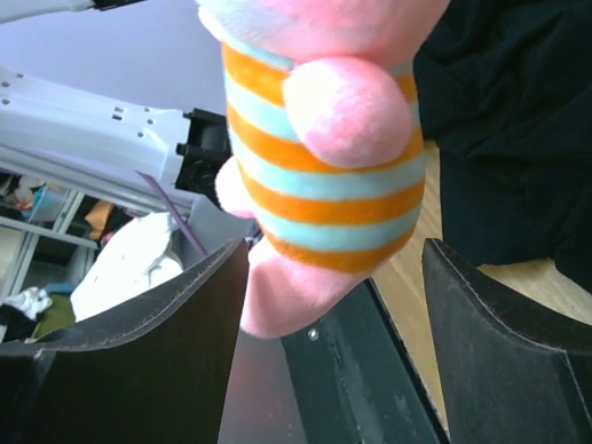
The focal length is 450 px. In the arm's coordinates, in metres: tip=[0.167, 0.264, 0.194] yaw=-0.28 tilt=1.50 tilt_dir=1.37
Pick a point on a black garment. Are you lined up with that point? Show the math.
Black garment: pixel (567, 64)
Where the gripper would land if lowered straight down: (334, 249)
Error right in the picture: about 0.056 m
Error up in the picture: about 0.154 m
Picture right, in the arm's axes = (cos(yaw), sin(yaw)) = (cos(-0.28), sin(-0.28)) = (0.961, -0.276)
Picture up, in the arm's axes = (-sin(yaw), cos(yaw)) = (0.276, 0.961)
Move = error right * picture right + error up * picture up = 0.056 * (0.961, -0.276) + 0.154 * (0.276, 0.961) = (0.096, 0.133) m
New position = tip + move = (0.167, 0.264) + (0.096, 0.133) = (0.263, 0.397) m
Length of the move = sqrt(0.096^2 + 0.133^2) = 0.164 m
Lined up (within 0.02 m)? 0.164 >= 0.02, so no
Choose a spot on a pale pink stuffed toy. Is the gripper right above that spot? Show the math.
Pale pink stuffed toy: pixel (322, 4)
Where the gripper would land if lowered straight down: (334, 249)
Error right in the picture: about 0.061 m (measured parallel to the ground, though from here the point appears left of the landing spot)
Error up in the picture: about 0.013 m
Picture right, in the arm's axes = (cos(yaw), sin(yaw)) = (cos(-0.28), sin(-0.28)) = (0.961, -0.276)
Picture up, in the arm's axes = (-sin(yaw), cos(yaw)) = (0.276, 0.961)
Move = error right * picture right + error up * picture up = 0.061 * (0.961, -0.276) + 0.013 * (0.276, 0.961) = (0.062, -0.004) m
New position = tip + move = (0.167, 0.264) + (0.062, -0.004) = (0.229, 0.260) m
Length of the move = sqrt(0.062^2 + (-0.004)^2) = 0.062 m
Lined up (within 0.02 m)? 0.062 >= 0.02, so no
